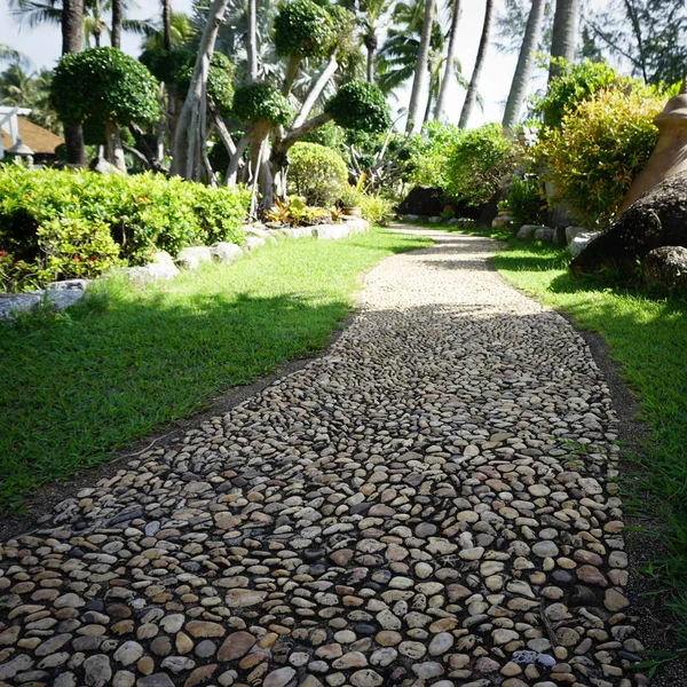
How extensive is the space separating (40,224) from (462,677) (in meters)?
5.62

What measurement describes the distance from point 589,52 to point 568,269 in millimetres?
21149

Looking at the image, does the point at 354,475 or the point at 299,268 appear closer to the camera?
the point at 354,475

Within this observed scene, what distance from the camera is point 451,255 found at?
35.7 feet

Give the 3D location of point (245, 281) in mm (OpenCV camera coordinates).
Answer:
(-1272, -811, 7184)

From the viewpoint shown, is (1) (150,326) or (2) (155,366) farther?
(1) (150,326)

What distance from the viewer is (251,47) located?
1205 cm

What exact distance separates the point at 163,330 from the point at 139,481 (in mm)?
2337

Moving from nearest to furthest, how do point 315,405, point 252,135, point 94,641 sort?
point 94,641, point 315,405, point 252,135

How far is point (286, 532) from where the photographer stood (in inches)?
97.4

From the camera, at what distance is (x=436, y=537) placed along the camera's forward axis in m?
2.40

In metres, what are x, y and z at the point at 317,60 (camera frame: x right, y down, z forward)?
(-0.61, -6.76, 13.19)

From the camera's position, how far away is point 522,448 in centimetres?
308

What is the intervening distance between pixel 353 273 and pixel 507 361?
4.26 metres

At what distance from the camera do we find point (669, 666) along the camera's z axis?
5.58ft

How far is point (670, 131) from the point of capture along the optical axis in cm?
777

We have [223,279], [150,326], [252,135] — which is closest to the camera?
[150,326]

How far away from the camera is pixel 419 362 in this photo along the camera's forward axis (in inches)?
182

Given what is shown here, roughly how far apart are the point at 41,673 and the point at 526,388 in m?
3.26

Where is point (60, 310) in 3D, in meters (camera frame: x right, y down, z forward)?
(-2.65, -0.31, 5.18)

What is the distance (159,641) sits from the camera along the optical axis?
188cm

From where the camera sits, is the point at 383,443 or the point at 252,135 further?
the point at 252,135

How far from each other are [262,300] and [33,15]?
3107 centimetres
